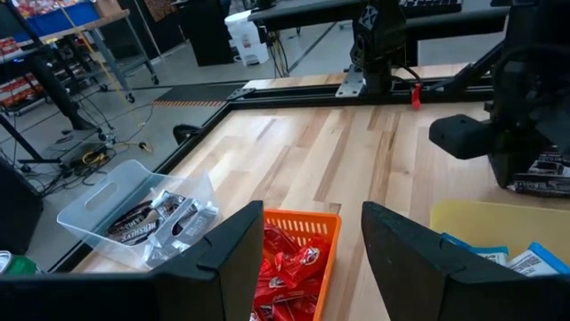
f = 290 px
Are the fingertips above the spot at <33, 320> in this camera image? Yep.
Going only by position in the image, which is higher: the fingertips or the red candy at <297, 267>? In the image, the fingertips appear higher than the red candy at <297, 267>.
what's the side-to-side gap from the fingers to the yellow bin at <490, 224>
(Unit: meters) The left/right gap between the gripper fingers and the yellow bin at <490, 224> measures 0.185 meters right.
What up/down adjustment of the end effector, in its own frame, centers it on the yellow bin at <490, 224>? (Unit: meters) The up/down move of the end effector in its own frame that lines it up with the yellow bin at <490, 224> is 0.094 meters down.
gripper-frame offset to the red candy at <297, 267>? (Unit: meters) The fingertips will meet the red candy at <297, 267> after a gripper-frame move of 0.001 meters left, 0.134 meters down and 0.132 meters forward.
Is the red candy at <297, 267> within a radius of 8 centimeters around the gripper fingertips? nope
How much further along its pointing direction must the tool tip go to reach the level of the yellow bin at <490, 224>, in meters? Counting only the direction the gripper points, the yellow bin at <490, 224> is ahead of the jaw tips by 0.144 meters.
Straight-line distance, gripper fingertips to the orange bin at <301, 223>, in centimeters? The straight-line distance between the gripper tips and the orange bin at <301, 223> is 22.7 centimeters.
